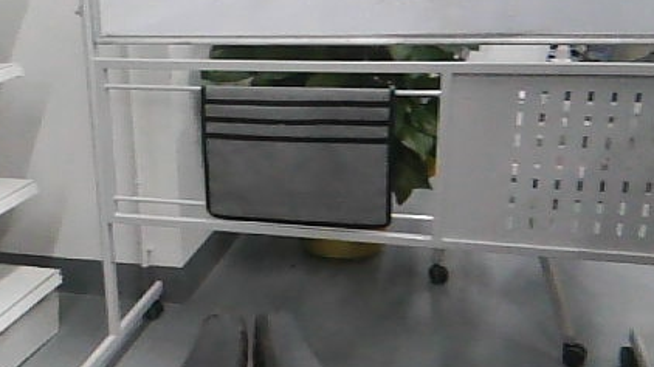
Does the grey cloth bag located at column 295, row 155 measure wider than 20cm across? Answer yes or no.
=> Yes.
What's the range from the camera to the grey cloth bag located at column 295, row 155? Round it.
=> 1.58m.
